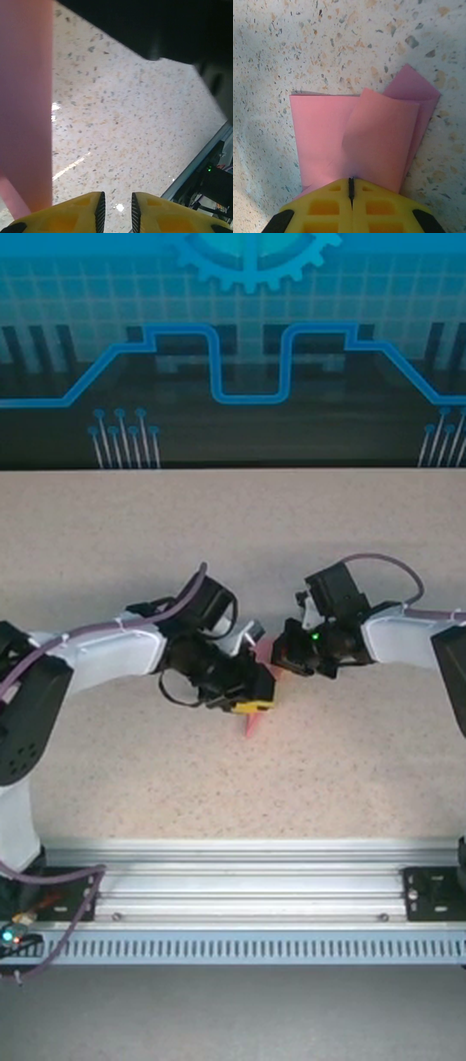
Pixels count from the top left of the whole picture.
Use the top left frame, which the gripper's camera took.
Question: Determine whether the paper at column 5, row 105 is within 3 cm of the end-effector fingertips.
Answer: No.

